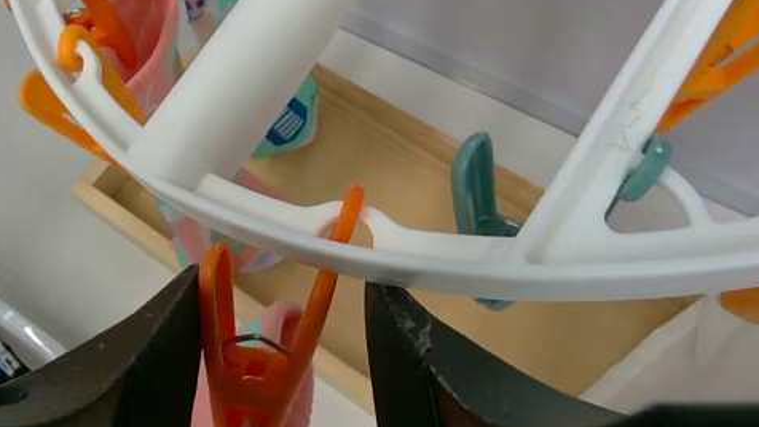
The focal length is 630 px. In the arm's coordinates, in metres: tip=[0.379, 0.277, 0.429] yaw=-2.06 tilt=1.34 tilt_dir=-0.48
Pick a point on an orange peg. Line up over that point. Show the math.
Orange peg: pixel (262, 362)
Spot straight below the gripper: (284, 276)
Gap right in the image ≈ -0.004 m
Gap up in the image ≈ -0.020 m
Image right, in the arm's axes = (cos(yaw), sin(yaw)) = (cos(-2.06), sin(-2.06)) = (-0.470, -0.883)
Image up, in the arm's axes = (-sin(yaw), cos(yaw)) = (0.883, -0.470)
Move = gap right · image right + gap up · image up = -0.004 · (-0.470, -0.883) + (-0.020) · (0.883, -0.470) = (-0.016, 0.013) m
Goal = tip + move = (0.379, 0.277) + (-0.016, 0.013) = (0.363, 0.290) m
Distance to move = √((-0.016)² + 0.013²) = 0.021 m
Already lined up (within 0.02 m)? 0.021 ≥ 0.02, so no
